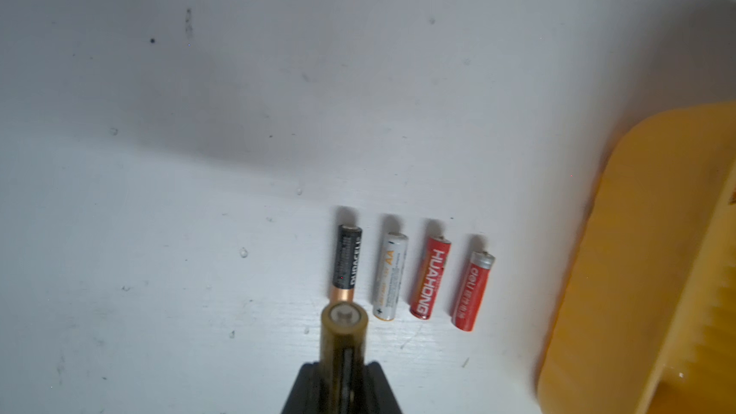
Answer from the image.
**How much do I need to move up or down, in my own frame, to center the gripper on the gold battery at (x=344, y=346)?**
up: 22 mm

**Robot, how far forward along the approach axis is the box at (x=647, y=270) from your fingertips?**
approx. 63 mm

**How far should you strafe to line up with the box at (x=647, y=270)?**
right: 165 mm

